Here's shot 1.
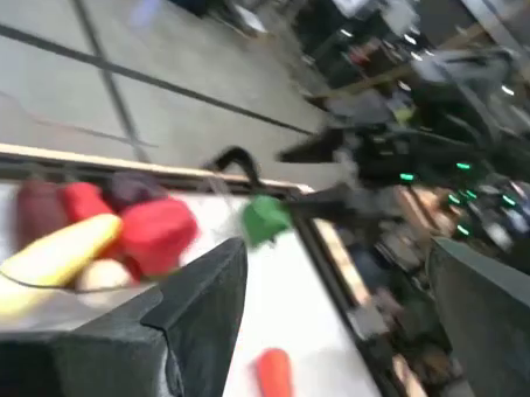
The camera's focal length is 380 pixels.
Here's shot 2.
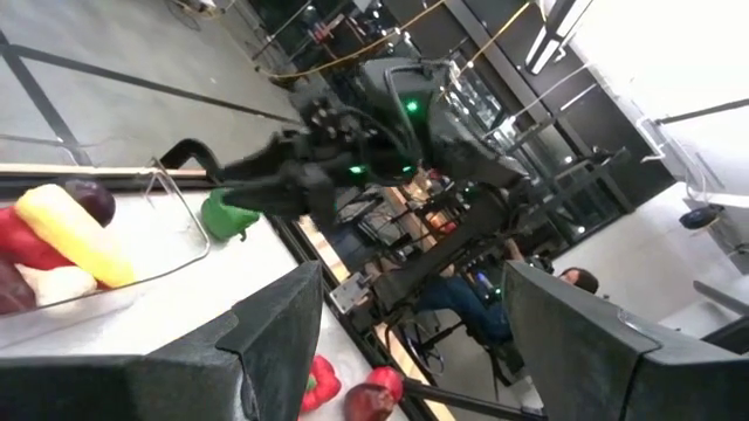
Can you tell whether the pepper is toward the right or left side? left
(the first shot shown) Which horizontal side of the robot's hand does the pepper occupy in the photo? left
